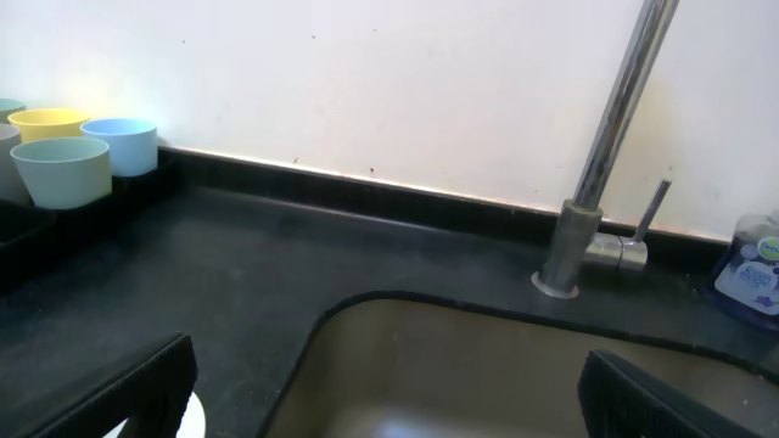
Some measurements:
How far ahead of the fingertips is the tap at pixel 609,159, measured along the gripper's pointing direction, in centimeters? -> I'd say 27.4cm.
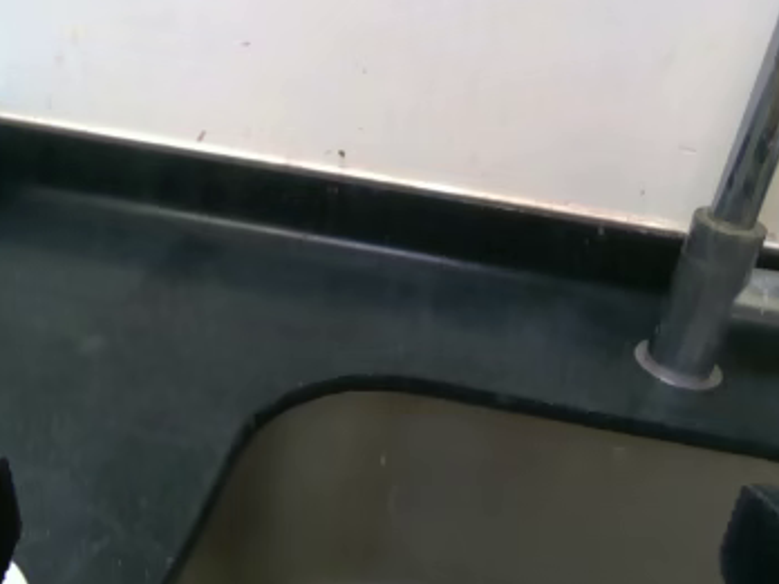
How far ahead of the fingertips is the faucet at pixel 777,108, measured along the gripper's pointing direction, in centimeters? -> I'd say 27.7cm.
